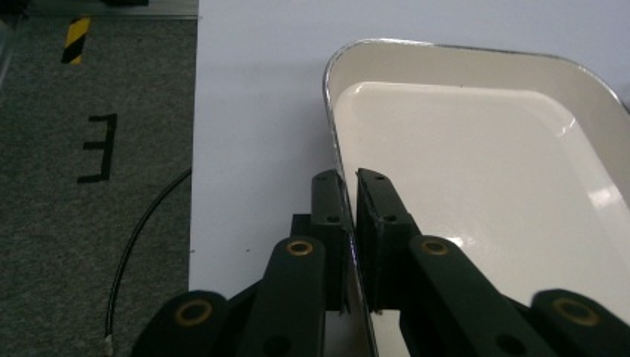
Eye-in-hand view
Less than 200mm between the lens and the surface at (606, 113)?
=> Yes.
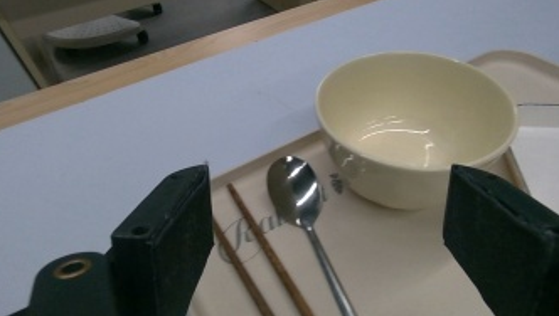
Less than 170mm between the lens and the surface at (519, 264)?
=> Yes.
